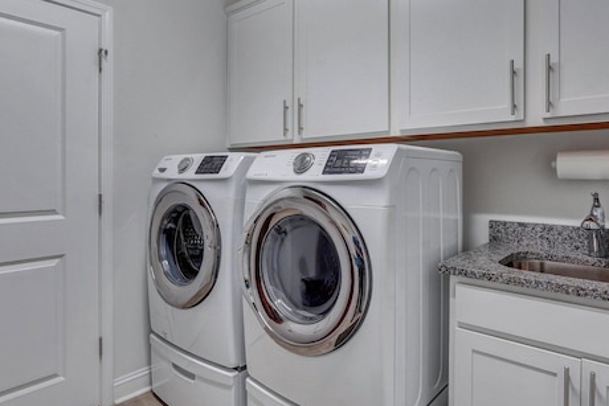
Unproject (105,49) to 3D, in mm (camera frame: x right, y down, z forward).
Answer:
(-1057, -819, 2027)

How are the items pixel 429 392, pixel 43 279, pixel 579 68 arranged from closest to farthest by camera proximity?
pixel 579 68
pixel 429 392
pixel 43 279

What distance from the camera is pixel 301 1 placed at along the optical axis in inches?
82.3

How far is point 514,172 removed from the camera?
1.82m

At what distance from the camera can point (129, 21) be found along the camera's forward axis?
6.94 ft

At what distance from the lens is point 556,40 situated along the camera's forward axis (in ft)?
4.42

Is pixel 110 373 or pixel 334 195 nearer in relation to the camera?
pixel 334 195

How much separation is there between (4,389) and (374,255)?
5.88ft

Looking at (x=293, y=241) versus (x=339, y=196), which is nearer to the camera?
(x=339, y=196)

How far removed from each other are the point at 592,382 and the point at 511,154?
3.26 feet

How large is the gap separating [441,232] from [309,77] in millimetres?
1083

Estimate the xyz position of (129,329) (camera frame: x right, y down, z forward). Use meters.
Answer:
(-0.97, 0.70, 2.24)

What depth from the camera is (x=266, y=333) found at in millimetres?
1645

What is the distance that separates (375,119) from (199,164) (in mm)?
882

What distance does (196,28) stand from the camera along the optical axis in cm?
242

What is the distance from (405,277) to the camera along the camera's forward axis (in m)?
1.39

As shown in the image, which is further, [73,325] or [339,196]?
[73,325]

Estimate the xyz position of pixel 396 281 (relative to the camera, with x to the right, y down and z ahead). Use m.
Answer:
(0.31, 0.26, 1.35)

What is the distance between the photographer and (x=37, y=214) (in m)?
1.89

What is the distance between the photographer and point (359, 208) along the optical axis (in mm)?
1330

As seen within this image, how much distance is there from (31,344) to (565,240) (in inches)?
96.6

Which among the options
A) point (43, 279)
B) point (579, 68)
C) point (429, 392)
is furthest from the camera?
point (43, 279)

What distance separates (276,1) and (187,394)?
85.2 inches
